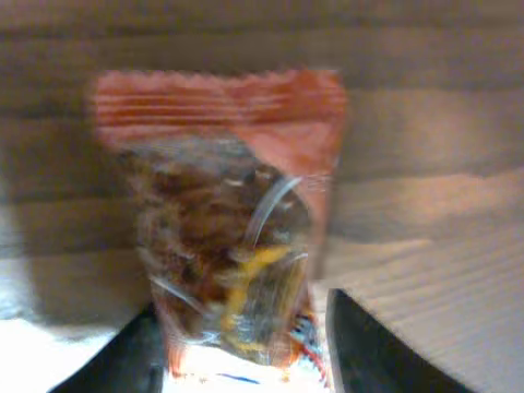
**Question:** Work out how far left or right the blurred snack bar at pixel (216, 197) is from the claw. Answer in meters.
**Answer:** left by 0.004

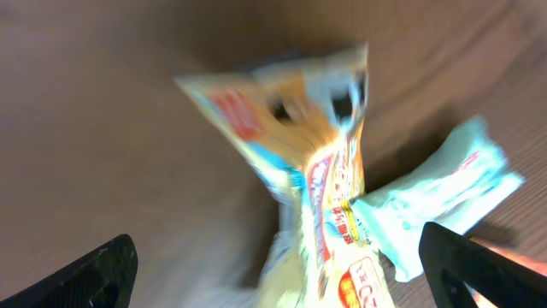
**Question:** Work out how far left or right the pale wrapper at pixel (444, 197) is from the claw. Answer in meters.
**Answer:** right by 0.123

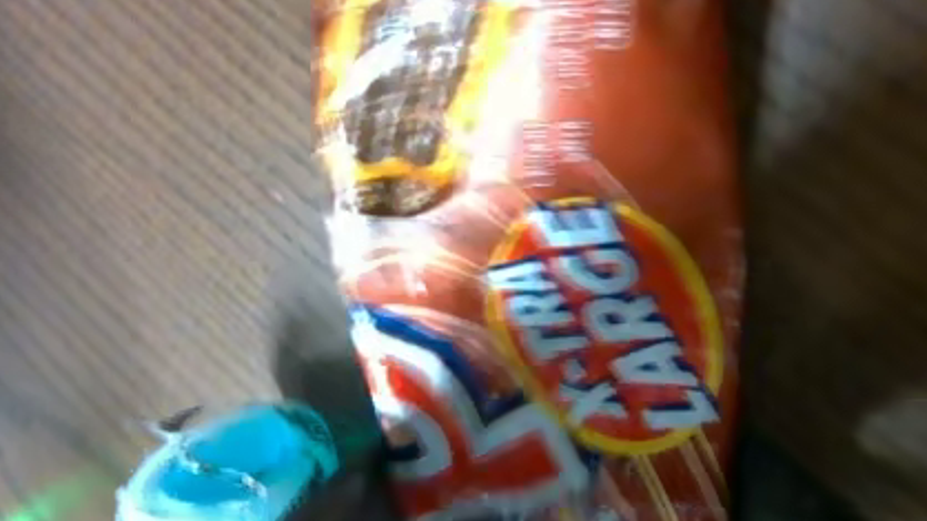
**Question:** Work out how far left or right the wrapper at pixel (540, 213) is from the claw. Answer in meters.
**Answer:** left by 0.001

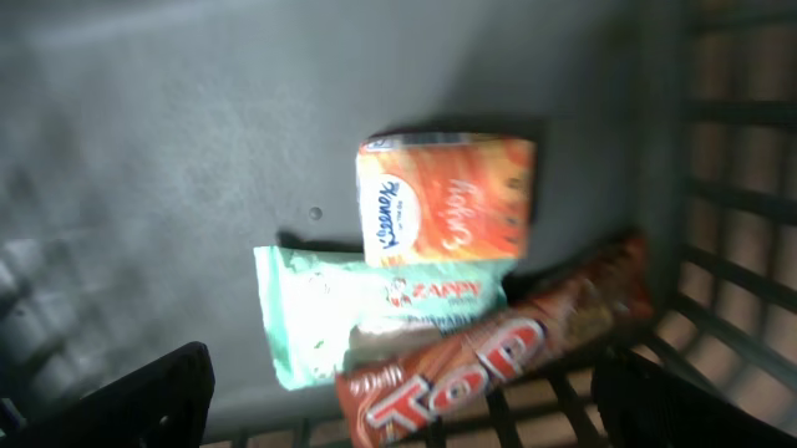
**Question:** Work out how far left or right the orange tissue pack at pixel (447, 200) is from the claw. Answer in meters.
**Answer:** right by 0.019

